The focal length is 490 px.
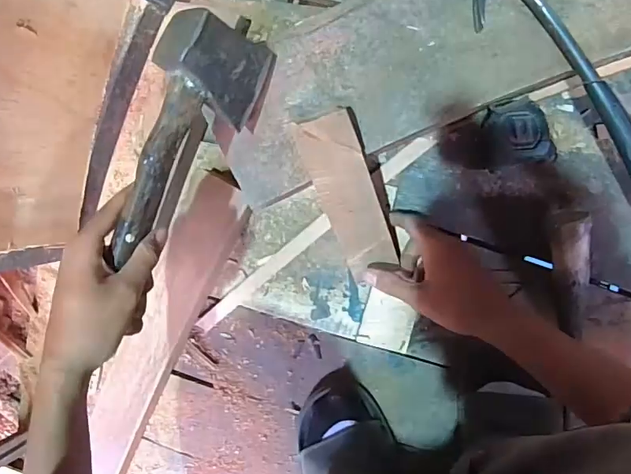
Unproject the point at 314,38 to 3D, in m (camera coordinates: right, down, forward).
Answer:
(-0.002, -0.186, 0.428)

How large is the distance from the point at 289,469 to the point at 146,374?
21.1 cm

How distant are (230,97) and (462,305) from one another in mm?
256

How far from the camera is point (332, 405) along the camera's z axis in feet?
1.66

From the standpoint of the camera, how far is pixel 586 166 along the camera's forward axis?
1.510 ft

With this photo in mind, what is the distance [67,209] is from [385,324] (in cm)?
36.7

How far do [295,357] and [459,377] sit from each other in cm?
18.8

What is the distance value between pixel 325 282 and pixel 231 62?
0.848ft

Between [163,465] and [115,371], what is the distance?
15.9 centimetres

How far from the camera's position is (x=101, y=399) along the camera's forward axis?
0.55 metres

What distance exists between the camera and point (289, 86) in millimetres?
437

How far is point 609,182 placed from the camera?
45.7cm

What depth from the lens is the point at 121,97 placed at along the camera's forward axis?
19.41 inches

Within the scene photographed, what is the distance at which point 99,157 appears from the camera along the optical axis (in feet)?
1.65

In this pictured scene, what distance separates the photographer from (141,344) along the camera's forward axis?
0.54m

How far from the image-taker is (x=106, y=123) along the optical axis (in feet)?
1.61

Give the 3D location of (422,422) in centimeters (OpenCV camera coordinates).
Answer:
(12.3, 21.0, 51.7)

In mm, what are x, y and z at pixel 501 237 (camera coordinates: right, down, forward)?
(195, -2, 487)
